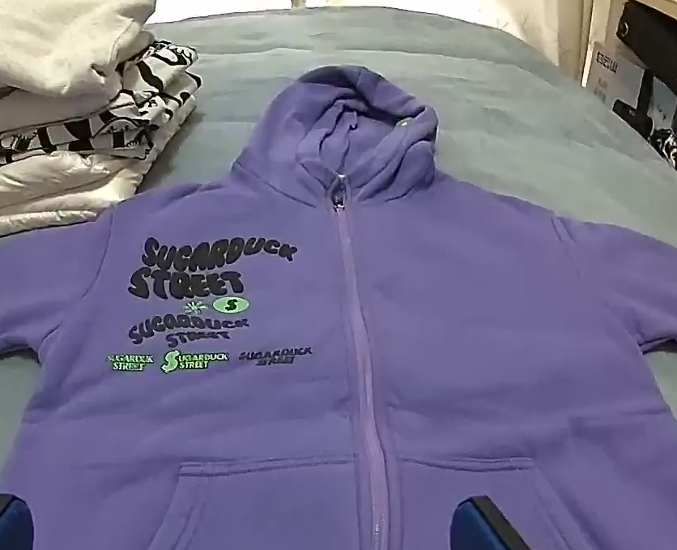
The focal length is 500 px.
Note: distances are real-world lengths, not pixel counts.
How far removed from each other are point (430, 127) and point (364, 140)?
0.268 ft

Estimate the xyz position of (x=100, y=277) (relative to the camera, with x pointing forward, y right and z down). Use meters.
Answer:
(0.388, -0.200, -0.002)

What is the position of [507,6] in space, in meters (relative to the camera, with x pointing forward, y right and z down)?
(1.221, 0.512, -0.771)

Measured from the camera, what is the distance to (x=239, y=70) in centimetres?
78.1

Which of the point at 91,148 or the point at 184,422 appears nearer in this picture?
the point at 184,422

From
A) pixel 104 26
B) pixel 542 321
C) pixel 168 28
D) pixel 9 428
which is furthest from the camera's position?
pixel 168 28

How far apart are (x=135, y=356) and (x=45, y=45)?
1.167 ft

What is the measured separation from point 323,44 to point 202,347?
0.807 metres

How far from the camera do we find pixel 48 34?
428 millimetres

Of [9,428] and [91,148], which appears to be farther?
[91,148]

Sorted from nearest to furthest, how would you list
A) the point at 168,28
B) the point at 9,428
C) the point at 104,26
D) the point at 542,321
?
the point at 9,428 < the point at 542,321 < the point at 104,26 < the point at 168,28

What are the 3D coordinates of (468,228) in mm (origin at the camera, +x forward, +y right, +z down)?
(483, 130, -48)

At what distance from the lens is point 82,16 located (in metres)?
0.459

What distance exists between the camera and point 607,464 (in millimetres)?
289

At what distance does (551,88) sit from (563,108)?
0.105 meters

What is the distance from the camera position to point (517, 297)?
1.351 ft

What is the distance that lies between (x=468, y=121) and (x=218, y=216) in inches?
16.96

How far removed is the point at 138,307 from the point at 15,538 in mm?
311

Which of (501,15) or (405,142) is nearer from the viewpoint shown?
(405,142)

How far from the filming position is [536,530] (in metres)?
0.249

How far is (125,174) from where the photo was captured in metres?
0.495

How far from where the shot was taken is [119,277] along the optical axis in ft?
1.289

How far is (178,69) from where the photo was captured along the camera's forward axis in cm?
56.0
